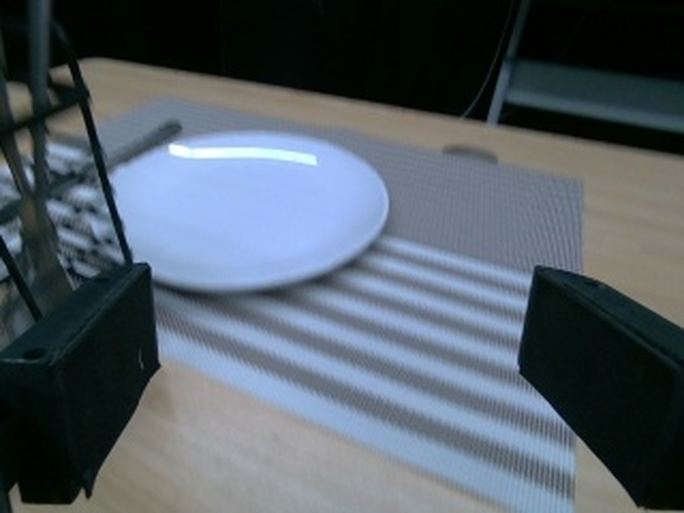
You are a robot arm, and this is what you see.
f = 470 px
Looking through the camera, the plate @ x=255, y=204 is about 33.7 cm away.
Looking through the camera, the surface at x=300, y=37 is about 146.5 cm away.
Looking through the camera, the surface at x=80, y=54 is about 126.9 cm away.
Looking through the camera, the surface at x=142, y=86 is about 55.0 cm away.
Looking through the camera, the surface at x=524, y=407 is about 21.9 cm away.
